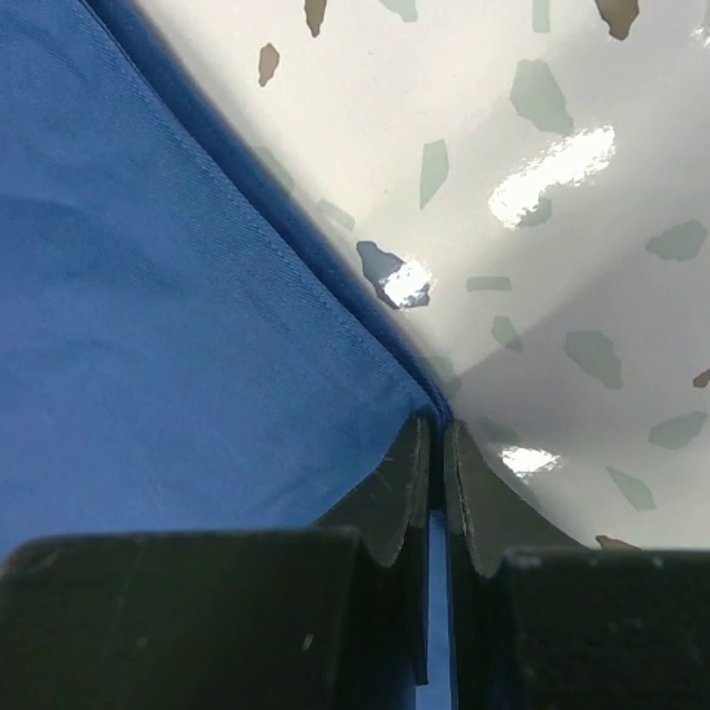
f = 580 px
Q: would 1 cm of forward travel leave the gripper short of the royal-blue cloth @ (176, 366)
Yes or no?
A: Yes.
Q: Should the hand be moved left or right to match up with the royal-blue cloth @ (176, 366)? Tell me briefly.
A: Relative to the end effector, the royal-blue cloth @ (176, 366) falls on the left.
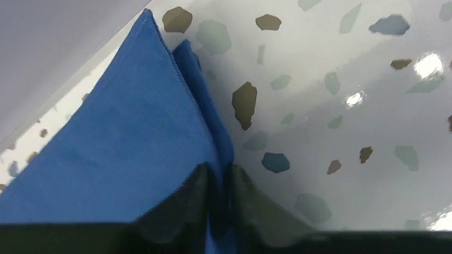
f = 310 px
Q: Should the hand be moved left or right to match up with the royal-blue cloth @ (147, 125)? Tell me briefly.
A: Relative to the end effector, the royal-blue cloth @ (147, 125) falls on the left.
